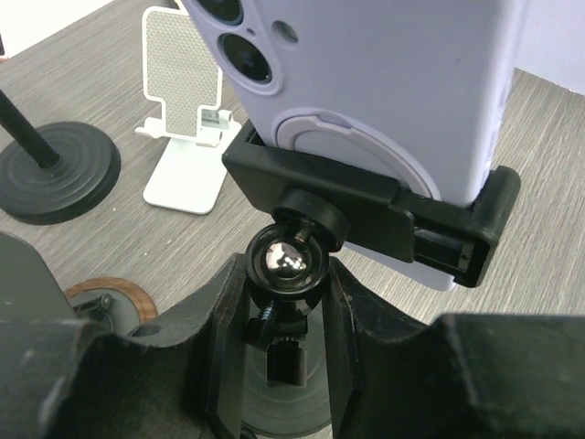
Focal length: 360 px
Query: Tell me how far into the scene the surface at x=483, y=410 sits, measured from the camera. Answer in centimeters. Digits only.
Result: 3.3
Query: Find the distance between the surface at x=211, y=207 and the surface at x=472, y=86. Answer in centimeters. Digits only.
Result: 27.5
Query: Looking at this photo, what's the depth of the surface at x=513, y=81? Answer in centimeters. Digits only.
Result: 41.2
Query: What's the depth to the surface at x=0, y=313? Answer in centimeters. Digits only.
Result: 18.9
